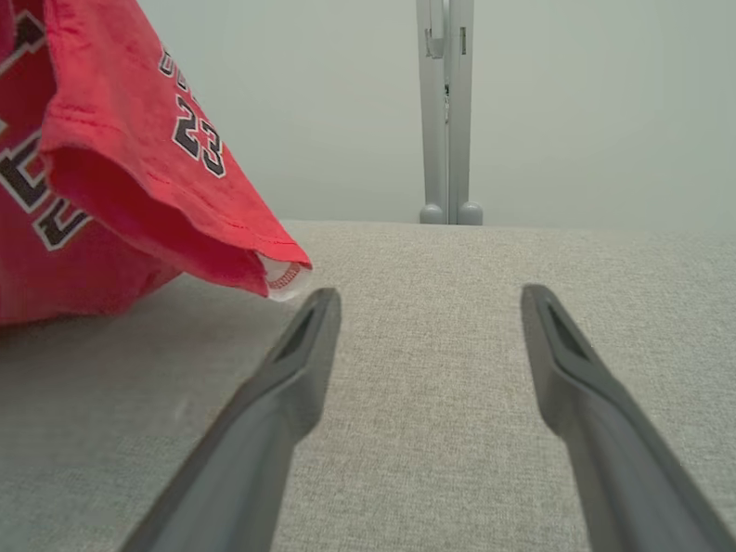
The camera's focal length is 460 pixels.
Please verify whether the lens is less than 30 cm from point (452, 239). nope
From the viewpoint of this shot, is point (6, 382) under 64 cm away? yep
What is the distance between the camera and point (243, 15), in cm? 63.6
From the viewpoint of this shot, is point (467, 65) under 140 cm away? yep
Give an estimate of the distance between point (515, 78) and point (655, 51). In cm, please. 18.8
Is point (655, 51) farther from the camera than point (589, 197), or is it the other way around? point (589, 197)
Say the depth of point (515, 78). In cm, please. 62.4
